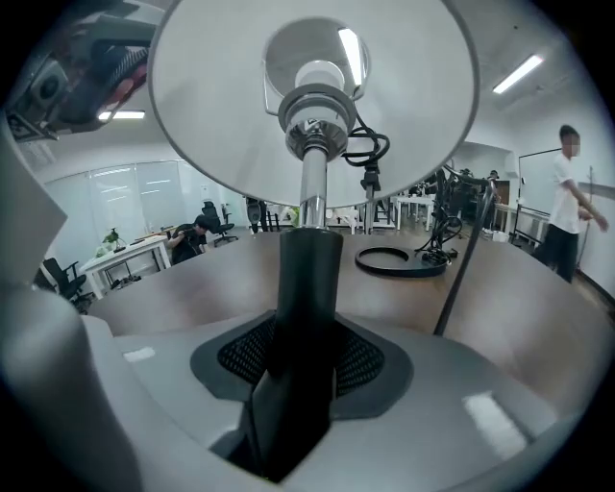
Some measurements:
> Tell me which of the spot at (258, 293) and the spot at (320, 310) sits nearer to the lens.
spot at (320, 310)
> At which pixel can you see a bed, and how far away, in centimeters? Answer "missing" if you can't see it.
missing
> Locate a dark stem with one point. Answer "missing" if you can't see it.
(307, 280)
